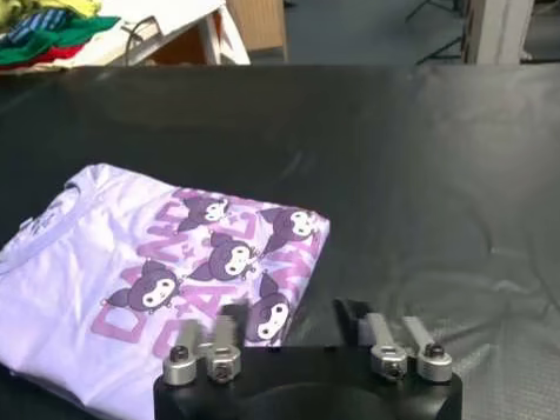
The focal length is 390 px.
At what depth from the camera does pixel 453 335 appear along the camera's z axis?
247 mm

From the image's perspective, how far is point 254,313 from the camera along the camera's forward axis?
0.889 feet

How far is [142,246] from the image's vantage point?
311mm

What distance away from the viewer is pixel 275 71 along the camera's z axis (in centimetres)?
60.5

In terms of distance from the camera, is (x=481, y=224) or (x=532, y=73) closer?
(x=481, y=224)

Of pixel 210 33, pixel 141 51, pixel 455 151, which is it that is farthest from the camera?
pixel 210 33

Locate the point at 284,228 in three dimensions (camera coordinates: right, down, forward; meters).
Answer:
(0.003, 0.015, 0.309)

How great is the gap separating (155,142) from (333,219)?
0.905 ft

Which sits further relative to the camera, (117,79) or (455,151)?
(117,79)

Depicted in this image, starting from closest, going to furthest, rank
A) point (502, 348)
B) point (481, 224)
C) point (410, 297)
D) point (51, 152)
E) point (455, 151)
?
point (502, 348), point (410, 297), point (481, 224), point (455, 151), point (51, 152)

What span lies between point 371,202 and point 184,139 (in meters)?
0.264

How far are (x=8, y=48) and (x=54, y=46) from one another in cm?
12.6

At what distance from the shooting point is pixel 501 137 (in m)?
0.394

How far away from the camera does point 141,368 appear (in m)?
0.239

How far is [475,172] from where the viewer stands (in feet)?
1.185

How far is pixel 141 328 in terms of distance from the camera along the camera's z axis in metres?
0.251

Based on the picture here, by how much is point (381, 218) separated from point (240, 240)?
0.408 feet

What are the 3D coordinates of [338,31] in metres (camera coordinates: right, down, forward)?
(0.456, -1.399, 3.059)

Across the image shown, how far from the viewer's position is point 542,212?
313 millimetres

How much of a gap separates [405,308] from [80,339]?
0.220 metres

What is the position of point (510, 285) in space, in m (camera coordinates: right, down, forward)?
(0.160, 0.052, 0.268)

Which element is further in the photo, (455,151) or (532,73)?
(532,73)

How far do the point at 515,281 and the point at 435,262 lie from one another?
0.175ft
